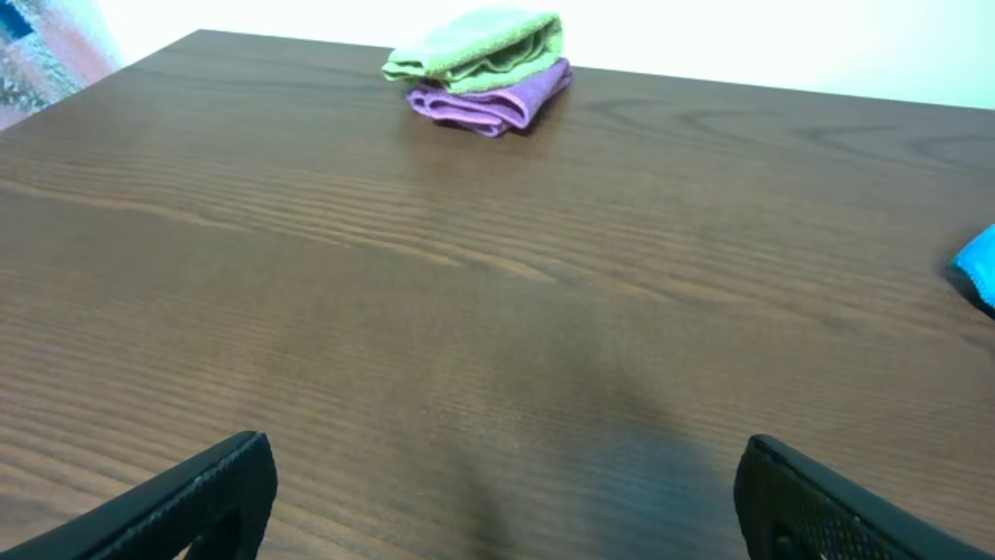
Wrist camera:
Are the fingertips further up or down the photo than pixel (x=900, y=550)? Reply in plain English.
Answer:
The fingertips are further up in the photo.
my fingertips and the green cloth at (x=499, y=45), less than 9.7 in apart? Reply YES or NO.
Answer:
NO.
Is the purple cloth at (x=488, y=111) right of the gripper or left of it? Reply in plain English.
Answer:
Compared with the jaws, the purple cloth at (x=488, y=111) is off to the left.
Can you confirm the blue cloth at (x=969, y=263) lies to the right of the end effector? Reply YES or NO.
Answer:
YES.
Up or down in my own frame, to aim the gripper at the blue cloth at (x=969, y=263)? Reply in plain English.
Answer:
For pointing at the blue cloth at (x=969, y=263), the required vertical shift in the tool frame is down.
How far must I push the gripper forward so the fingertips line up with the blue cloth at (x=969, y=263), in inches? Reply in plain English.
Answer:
Projected onto the approach axis, the distance from the fingertips to the blue cloth at (x=969, y=263) comes to 8.7 in.
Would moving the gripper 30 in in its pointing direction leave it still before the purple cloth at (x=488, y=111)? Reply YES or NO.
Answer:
NO.
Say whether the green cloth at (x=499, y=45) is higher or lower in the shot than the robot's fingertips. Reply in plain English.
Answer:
In the shot, the green cloth at (x=499, y=45) appears higher than the robot's fingertips.
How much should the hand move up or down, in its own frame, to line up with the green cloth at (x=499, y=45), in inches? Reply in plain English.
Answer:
For the arm to point straight at the green cloth at (x=499, y=45), its up/down shift in the end effector's frame is 2.5 in up.
